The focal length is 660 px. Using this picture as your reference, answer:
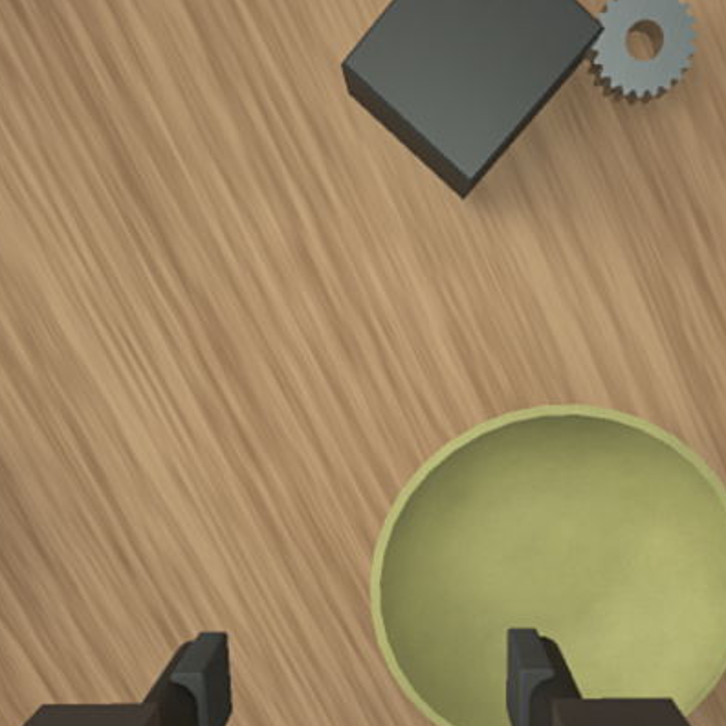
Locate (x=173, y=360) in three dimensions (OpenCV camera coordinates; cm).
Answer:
(-6.5, 0.0, 23.0)

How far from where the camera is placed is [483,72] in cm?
19.1

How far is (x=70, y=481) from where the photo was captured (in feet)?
0.77

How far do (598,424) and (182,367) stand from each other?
0.457 ft

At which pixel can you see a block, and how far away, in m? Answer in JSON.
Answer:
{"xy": [470, 50], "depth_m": 0.191}

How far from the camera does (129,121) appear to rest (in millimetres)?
226

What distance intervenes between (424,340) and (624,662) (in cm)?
13.2

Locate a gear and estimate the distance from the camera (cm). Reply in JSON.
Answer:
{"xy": [659, 28], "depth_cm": 20.5}

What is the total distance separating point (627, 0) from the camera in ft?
0.67

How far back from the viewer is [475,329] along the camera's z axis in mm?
222

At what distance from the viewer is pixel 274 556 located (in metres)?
0.23

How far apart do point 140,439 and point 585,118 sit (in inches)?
7.23

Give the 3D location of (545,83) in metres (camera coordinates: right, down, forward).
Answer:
(0.052, -0.078, 0.190)

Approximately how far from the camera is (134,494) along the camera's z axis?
23.4 cm

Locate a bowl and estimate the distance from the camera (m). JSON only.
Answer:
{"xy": [561, 563], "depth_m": 0.222}

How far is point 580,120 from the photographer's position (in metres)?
0.22
